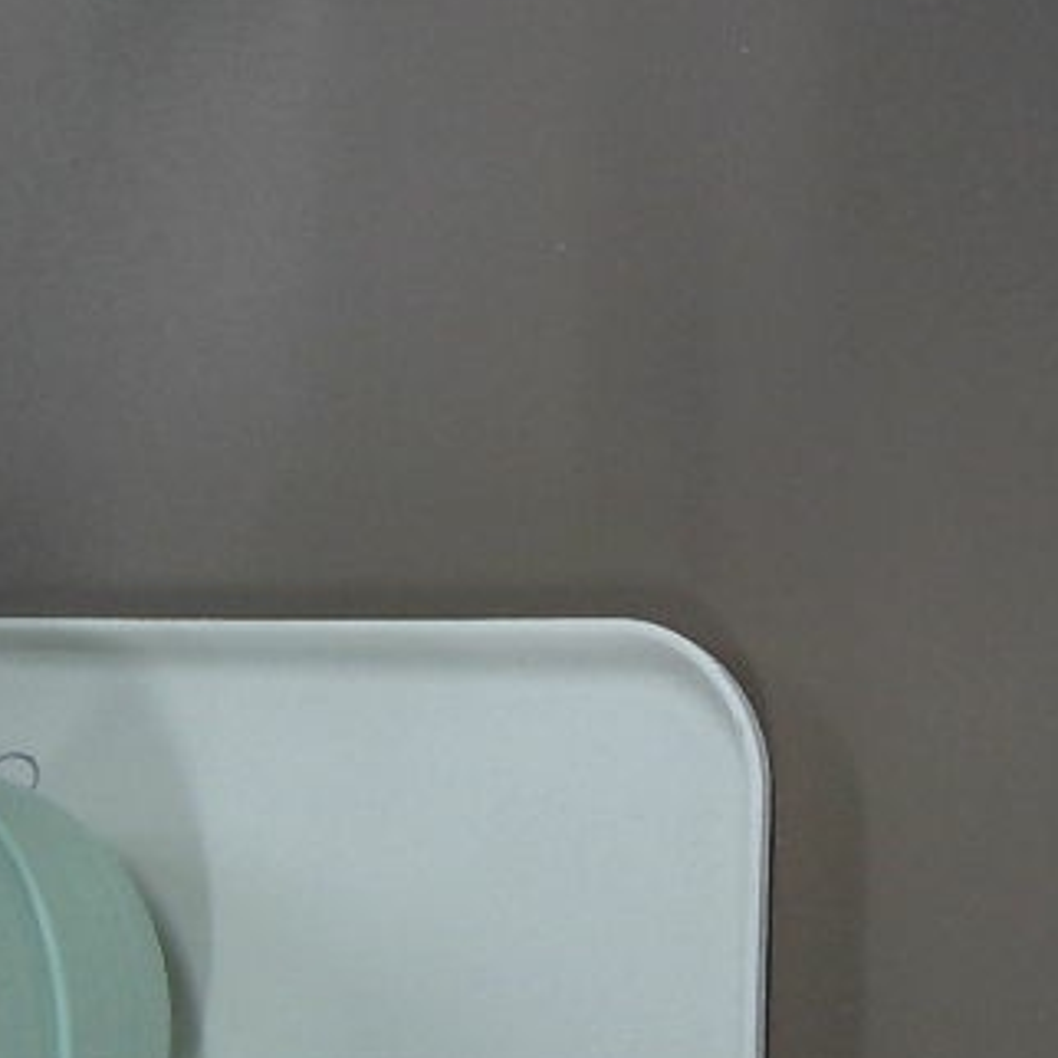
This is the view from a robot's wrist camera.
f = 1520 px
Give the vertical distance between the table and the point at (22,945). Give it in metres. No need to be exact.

0.07 m

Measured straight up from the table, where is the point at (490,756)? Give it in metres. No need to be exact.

0.00 m

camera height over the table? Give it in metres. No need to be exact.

0.29 m

